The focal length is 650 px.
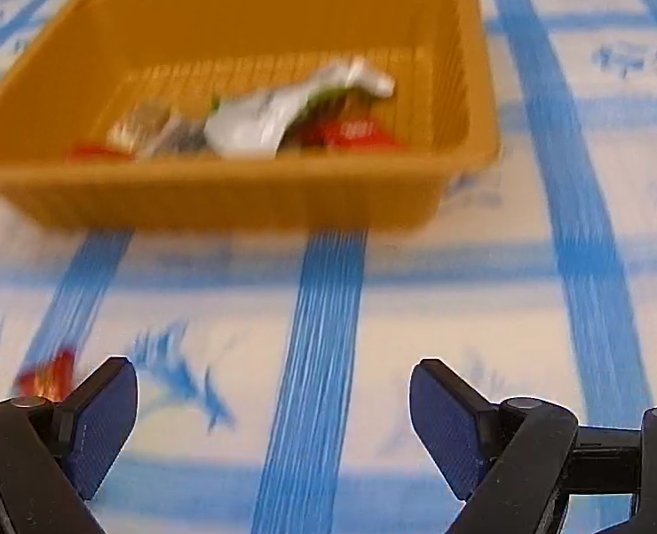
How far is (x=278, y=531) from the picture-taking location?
0.21m

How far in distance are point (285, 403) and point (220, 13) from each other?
0.902 ft

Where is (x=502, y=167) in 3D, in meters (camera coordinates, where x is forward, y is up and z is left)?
(0.328, 0.049, -0.089)

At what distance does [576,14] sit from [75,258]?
37.1 cm

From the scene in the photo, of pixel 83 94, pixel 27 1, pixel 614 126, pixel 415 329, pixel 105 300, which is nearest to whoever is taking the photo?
pixel 415 329

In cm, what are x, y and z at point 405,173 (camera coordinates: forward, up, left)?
(24.4, 3.4, -2.9)

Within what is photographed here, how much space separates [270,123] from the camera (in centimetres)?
31.8

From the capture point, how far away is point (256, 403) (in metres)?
0.25

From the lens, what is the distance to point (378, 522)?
0.21 metres

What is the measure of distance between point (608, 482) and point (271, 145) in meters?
0.25

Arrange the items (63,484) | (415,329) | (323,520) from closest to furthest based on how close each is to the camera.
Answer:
(63,484)
(323,520)
(415,329)

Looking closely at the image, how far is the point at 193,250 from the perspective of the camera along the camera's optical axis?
317 millimetres

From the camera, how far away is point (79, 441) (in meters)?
0.09

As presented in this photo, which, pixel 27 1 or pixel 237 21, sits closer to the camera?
pixel 237 21

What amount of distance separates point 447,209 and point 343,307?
0.245ft

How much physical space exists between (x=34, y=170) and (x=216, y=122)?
9.5 cm

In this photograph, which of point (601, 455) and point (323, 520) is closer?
point (601, 455)

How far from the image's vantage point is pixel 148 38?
0.43 metres

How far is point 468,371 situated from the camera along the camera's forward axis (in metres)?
0.25

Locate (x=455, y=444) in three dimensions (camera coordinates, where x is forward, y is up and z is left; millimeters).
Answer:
(107, -30, -21)

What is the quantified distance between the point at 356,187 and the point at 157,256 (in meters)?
0.11

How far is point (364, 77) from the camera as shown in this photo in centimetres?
36.8
